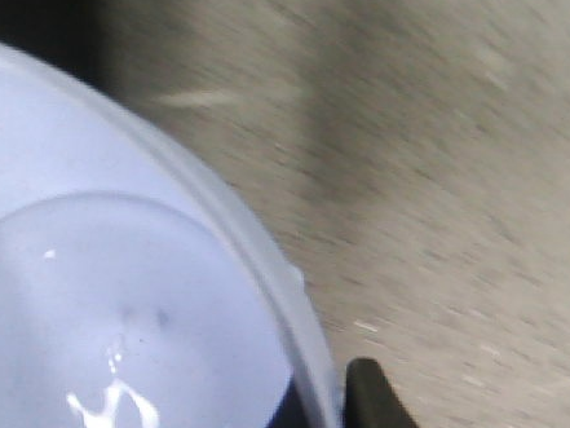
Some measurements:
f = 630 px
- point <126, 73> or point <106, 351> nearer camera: Point <106, 351>.
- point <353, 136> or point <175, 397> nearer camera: Point <175, 397>.
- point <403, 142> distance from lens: 236 millimetres.
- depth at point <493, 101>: 229 millimetres.
